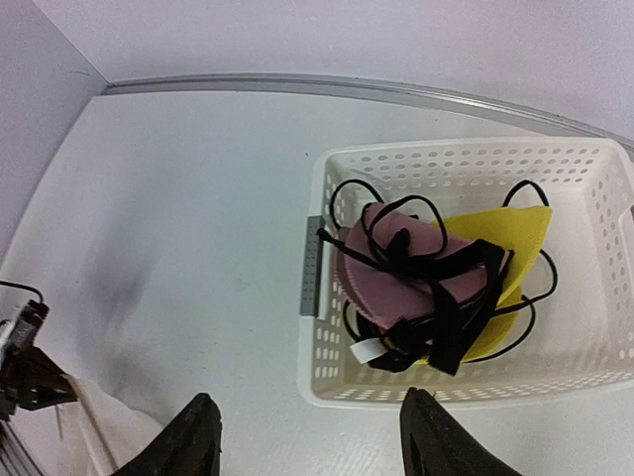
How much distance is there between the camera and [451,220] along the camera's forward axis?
0.967 feet

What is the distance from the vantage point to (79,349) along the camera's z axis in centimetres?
39.2

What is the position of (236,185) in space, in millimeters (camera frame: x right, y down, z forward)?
(-92, -66, 413)

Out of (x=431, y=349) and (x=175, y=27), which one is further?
(x=175, y=27)

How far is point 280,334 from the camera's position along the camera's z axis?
326mm

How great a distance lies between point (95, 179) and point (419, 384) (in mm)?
588

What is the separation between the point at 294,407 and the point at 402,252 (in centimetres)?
17.7

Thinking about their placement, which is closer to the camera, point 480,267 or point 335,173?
point 480,267

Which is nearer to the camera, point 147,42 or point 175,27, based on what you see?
point 175,27

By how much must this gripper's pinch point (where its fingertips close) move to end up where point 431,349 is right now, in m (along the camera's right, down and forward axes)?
(0.070, 0.013, 0.090)

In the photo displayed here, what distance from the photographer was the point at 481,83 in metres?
0.366

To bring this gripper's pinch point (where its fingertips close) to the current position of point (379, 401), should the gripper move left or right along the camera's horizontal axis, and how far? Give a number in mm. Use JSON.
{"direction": "right", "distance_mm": 47}

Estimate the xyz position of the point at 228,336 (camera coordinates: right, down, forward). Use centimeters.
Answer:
(-8.6, 10.2, 34.0)

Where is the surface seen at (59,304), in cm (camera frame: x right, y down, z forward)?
(-40.1, 10.6, 43.7)

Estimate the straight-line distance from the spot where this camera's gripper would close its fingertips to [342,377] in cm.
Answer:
20.0

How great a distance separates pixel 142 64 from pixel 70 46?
0.768 ft

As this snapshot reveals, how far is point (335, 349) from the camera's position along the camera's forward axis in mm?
272

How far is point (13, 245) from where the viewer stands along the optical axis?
555 mm

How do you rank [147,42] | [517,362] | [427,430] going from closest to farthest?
[427,430] < [517,362] < [147,42]

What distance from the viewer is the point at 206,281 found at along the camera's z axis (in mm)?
373

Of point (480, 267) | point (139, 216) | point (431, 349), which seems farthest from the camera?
point (139, 216)

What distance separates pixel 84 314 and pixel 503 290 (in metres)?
0.510

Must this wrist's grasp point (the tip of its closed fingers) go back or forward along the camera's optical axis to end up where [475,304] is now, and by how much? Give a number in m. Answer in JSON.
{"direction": "forward", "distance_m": 0.109}

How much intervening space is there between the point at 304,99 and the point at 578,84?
358 millimetres

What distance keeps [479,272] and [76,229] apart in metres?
0.583

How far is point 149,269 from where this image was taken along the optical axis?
40.5 cm

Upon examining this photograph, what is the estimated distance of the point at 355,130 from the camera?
0.394m
